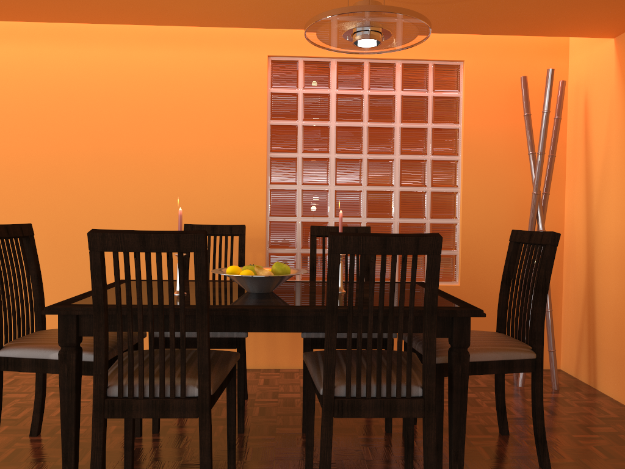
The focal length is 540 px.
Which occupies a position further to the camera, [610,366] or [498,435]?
[610,366]

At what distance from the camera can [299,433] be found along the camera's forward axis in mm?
2094

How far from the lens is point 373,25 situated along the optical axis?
1779 mm

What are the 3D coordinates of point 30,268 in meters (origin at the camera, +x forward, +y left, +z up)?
(2.00, 1.04, -0.13)

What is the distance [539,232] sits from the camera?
1.91m

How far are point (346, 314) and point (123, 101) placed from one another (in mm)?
2005

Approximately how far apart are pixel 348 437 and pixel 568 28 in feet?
6.69

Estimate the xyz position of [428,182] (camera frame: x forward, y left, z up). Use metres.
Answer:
(3.02, -0.65, 0.29)

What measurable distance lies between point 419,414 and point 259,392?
1.33 metres

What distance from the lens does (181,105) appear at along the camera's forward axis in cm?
293

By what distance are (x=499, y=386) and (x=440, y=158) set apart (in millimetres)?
1364

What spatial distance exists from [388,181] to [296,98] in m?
0.68

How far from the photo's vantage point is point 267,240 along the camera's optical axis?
2982mm

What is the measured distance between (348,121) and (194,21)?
0.97 m

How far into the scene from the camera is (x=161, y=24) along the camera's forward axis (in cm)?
248

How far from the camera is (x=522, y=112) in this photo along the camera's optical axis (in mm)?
3009

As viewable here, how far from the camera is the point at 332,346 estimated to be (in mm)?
1369

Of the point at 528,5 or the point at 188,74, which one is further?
the point at 188,74

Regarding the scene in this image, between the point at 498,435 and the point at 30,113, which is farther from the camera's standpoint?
the point at 30,113

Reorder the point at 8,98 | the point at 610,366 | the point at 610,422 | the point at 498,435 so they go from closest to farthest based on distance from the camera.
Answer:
1. the point at 498,435
2. the point at 610,422
3. the point at 610,366
4. the point at 8,98

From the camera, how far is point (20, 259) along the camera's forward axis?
1.93 metres

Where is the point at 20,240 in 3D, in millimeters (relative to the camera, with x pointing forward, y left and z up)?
(1958, 1057, -21)

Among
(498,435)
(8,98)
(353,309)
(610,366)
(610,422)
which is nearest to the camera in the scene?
(353,309)
